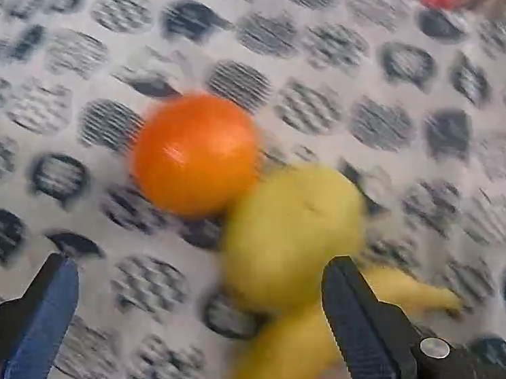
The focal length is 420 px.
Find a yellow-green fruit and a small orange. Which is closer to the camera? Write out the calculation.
Yellow-green fruit: at (301, 219), depth ≈ 17.7 cm
Small orange: at (195, 151), depth ≈ 20.0 cm
Compare the depths: 17.7 < 20.0
Answer: yellow-green fruit
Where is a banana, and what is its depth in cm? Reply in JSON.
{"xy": [293, 347], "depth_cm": 18.1}
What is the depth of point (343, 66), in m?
0.263
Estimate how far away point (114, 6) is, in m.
0.297
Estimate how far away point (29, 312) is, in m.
0.086
